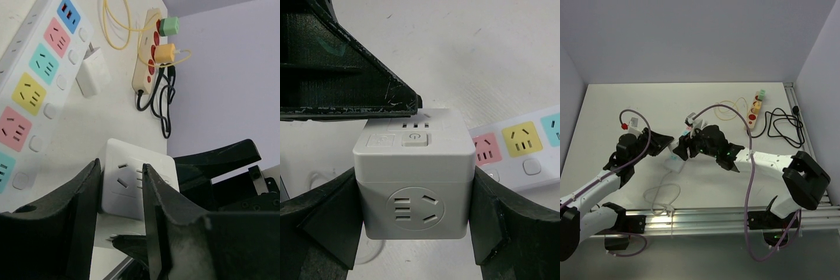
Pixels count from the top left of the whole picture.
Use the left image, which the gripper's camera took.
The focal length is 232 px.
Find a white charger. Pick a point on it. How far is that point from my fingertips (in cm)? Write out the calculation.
Where the fingertips would meet: at (122, 167), depth ≈ 14.9 cm
White charger: at (94, 71), depth ≈ 33.8 cm
Forward = object depth − fingertip depth = 33.8 − 14.9 = 18.9 cm
Right of the fingertips ≈ -4.9 cm
Down from the fingertips ≈ -11.9 cm
Distance = √(forward² + right² + down²) = √(18.9² + (-4.9)² + (-11.9)²) = 22.9 cm
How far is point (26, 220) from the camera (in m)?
0.047
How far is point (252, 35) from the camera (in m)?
0.708
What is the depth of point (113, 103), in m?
0.452
